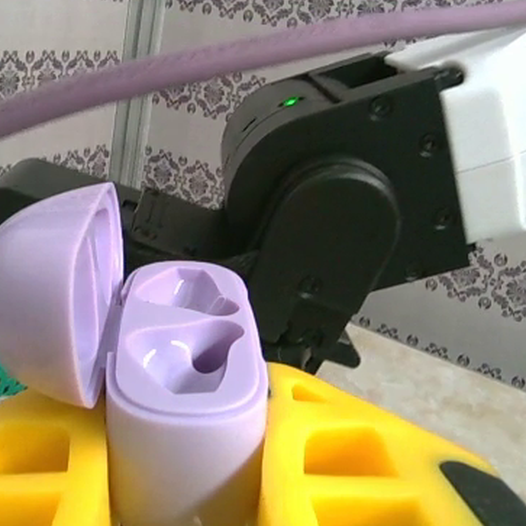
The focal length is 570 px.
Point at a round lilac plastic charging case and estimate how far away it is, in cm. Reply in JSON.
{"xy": [168, 335], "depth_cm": 8.1}
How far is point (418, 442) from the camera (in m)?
0.070
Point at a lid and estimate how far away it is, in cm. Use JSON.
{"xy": [49, 270], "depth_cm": 7.2}
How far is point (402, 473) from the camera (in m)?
0.066
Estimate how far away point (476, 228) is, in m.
0.163
